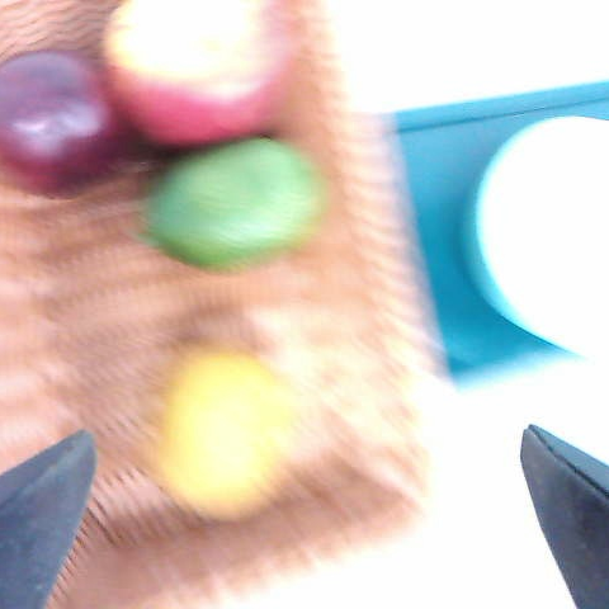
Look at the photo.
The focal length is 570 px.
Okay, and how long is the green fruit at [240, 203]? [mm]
86 millimeters
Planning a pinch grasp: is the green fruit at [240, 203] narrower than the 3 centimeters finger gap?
no
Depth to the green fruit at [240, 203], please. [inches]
10.2 inches
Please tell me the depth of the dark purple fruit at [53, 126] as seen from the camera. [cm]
24.4 centimeters
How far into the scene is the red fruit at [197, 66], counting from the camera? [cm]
24.3 centimeters
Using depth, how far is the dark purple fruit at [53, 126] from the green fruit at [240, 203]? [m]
0.083 meters
